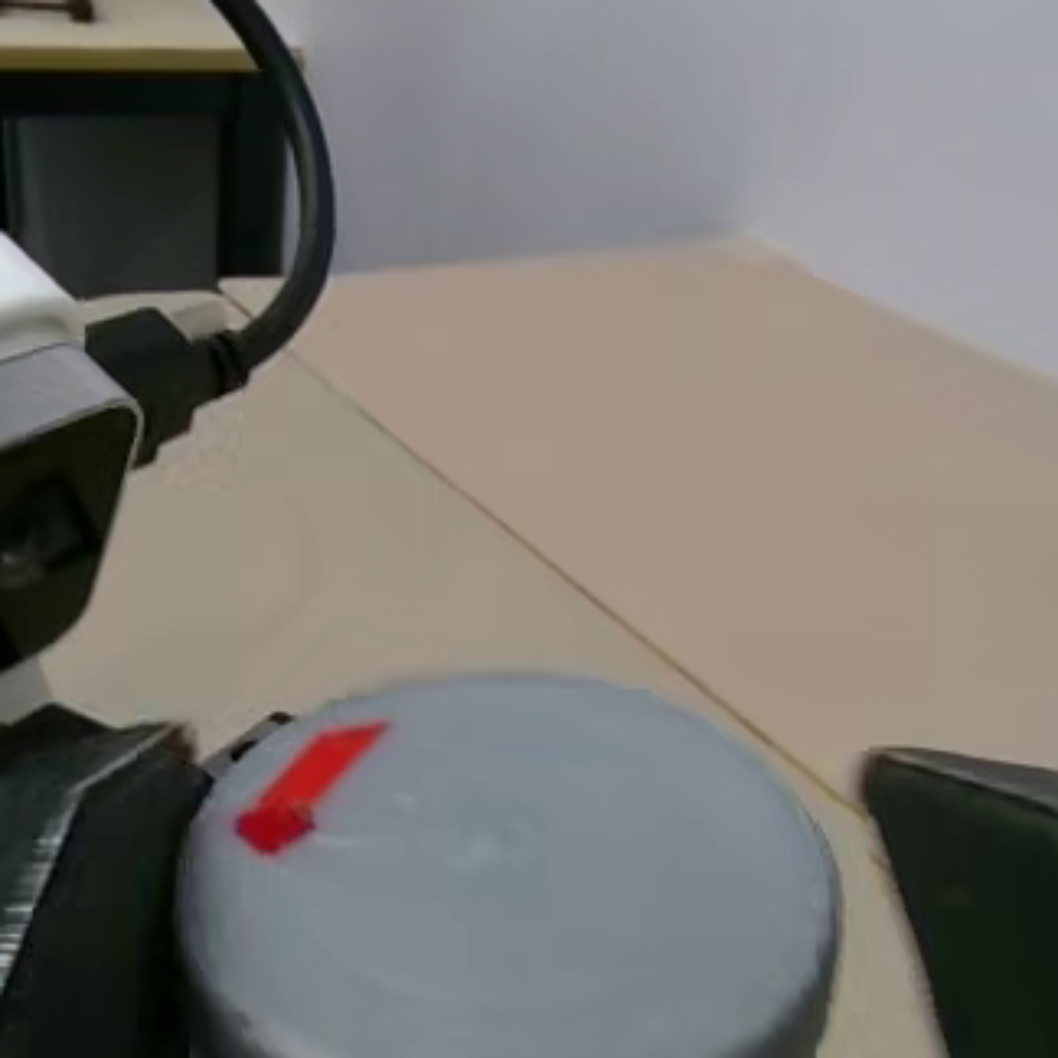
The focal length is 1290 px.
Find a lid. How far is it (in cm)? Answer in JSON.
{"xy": [511, 971], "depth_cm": 8.1}
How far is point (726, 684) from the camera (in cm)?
41.0
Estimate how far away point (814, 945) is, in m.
0.084
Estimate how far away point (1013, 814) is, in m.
0.080
